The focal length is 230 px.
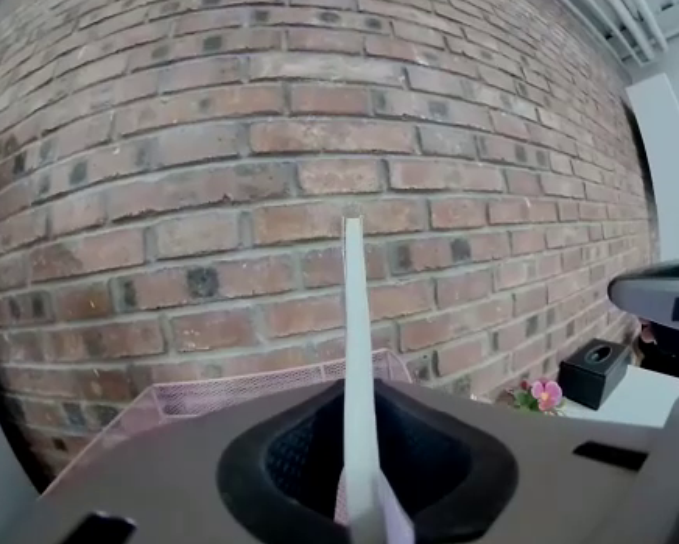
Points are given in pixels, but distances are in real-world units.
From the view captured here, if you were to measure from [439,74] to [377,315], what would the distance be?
427 mm

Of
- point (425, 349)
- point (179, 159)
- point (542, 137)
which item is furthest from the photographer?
point (542, 137)

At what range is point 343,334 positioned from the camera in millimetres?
302

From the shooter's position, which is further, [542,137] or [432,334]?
[542,137]

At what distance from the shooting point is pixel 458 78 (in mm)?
324

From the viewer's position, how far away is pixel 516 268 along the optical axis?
0.37 m

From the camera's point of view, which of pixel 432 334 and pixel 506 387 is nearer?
pixel 432 334

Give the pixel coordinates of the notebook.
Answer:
(354,331)

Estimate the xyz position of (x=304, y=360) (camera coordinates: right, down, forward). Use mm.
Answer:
(-46, 115, 296)

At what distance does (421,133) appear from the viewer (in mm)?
312

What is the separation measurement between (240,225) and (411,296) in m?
0.24

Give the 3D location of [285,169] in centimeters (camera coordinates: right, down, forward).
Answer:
(-6.9, -12.8, 27.8)

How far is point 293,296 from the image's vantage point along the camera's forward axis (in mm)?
290

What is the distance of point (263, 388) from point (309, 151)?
1.028 feet

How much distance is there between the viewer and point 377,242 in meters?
0.31

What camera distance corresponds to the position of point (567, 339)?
1.393 ft

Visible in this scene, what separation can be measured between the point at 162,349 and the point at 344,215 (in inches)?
11.52

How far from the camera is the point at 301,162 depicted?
281 mm
